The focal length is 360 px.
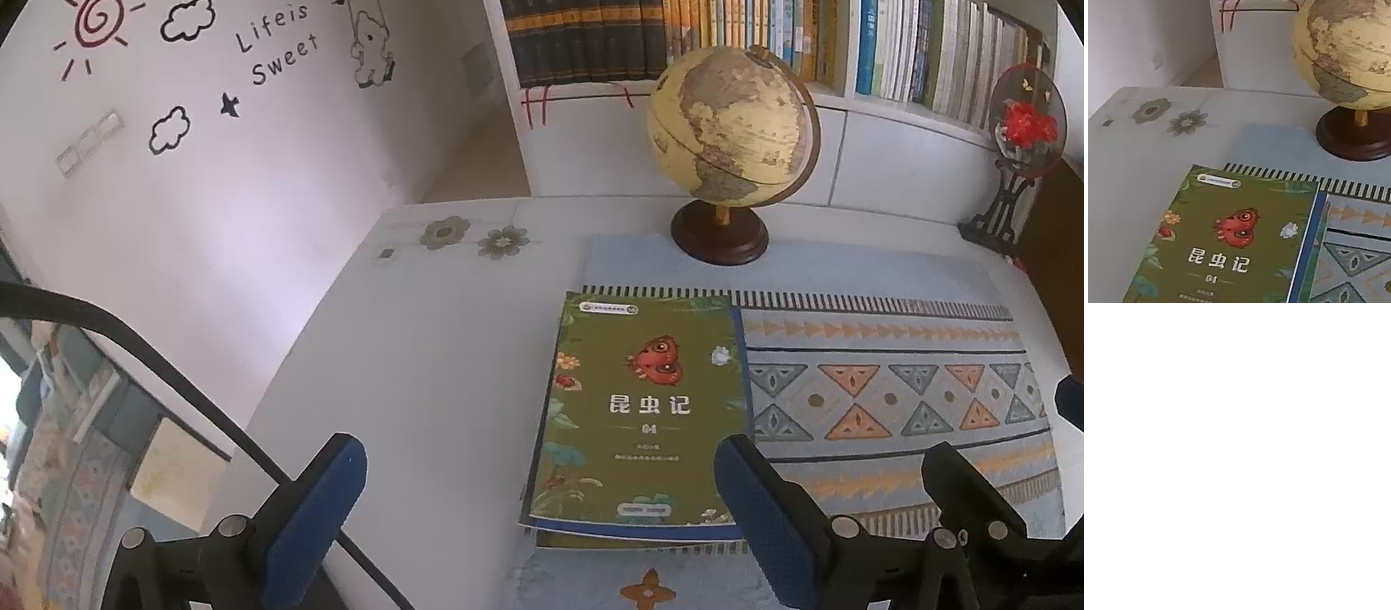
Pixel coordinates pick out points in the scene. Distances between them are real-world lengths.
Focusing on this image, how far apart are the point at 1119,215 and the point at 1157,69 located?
5.893 feet

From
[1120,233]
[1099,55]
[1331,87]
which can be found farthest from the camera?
[1099,55]

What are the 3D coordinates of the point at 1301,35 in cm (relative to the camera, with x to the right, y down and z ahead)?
(6.8, -14.4, 42.4)

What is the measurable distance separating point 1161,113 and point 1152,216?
0.894 feet

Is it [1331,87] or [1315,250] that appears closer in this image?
[1315,250]

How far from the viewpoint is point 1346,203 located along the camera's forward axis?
1.473 ft

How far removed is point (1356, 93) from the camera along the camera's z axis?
0.410 metres

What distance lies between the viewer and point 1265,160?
54.4cm

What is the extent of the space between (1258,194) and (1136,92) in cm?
53.4

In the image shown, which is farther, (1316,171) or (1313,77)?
(1316,171)

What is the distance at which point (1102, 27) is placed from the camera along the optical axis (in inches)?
66.61

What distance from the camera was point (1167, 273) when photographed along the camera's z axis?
35.0 centimetres

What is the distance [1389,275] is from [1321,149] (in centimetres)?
23.6

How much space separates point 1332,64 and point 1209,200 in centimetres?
20.9

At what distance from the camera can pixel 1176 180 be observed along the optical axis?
0.554 meters

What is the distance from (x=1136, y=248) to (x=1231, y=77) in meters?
0.386

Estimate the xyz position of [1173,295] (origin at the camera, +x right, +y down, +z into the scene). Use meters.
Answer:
(-0.071, 0.135, 0.331)

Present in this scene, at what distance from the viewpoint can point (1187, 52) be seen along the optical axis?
241.8 centimetres

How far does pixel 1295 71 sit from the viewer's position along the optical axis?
2.105ft

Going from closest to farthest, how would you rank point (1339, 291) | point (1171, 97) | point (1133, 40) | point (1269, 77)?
point (1339, 291) < point (1269, 77) < point (1171, 97) < point (1133, 40)

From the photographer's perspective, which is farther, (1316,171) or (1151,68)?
(1151,68)

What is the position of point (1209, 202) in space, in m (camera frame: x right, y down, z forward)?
(-0.035, 0.057, 0.412)

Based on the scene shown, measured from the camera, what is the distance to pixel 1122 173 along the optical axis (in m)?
0.601
